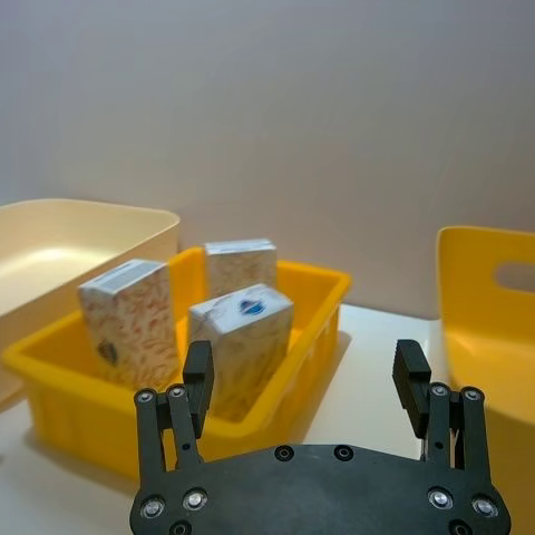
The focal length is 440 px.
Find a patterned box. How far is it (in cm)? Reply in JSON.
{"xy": [126, 303], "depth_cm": 30.3}
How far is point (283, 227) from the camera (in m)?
0.526
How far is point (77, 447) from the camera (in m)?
0.286
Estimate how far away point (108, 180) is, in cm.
59.8
